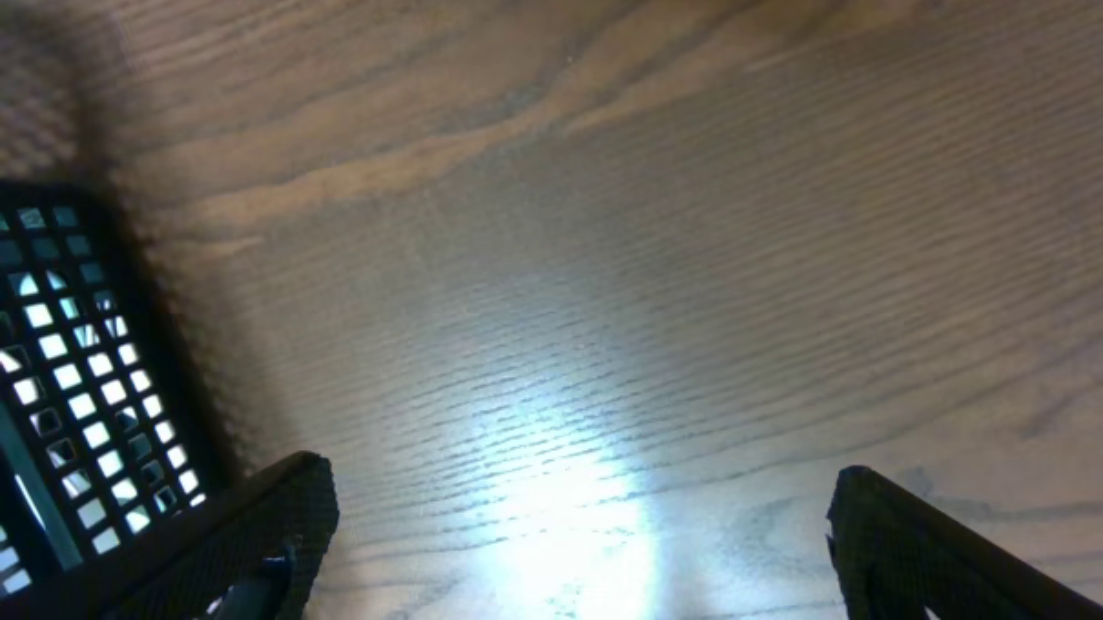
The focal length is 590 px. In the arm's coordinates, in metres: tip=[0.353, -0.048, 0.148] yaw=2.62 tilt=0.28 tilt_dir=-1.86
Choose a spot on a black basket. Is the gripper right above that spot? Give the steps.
Black basket: at (112, 454)
Spot straight below the gripper: (604, 311)
Error right in the image ~ -0.187 m
Error up in the image ~ -0.051 m
Image right, in the arm's axes = (cos(yaw), sin(yaw)) = (cos(2.62), sin(2.62)) = (-0.867, 0.498)
Image up, in the arm's axes = (-sin(yaw), cos(yaw)) = (-0.498, -0.867)
Move = error right * image right + error up * image up = -0.187 * (-0.867, 0.498) + (-0.051) * (-0.498, -0.867) = (0.188, -0.049) m
Target = tip + move = (0.353, -0.048) + (0.188, -0.049) = (0.541, -0.097) m
Length of the move = sqrt(0.188**2 + (-0.049)**2) = 0.194 m
Lined up (within 0.02 m)? 0.194 >= 0.02, so no
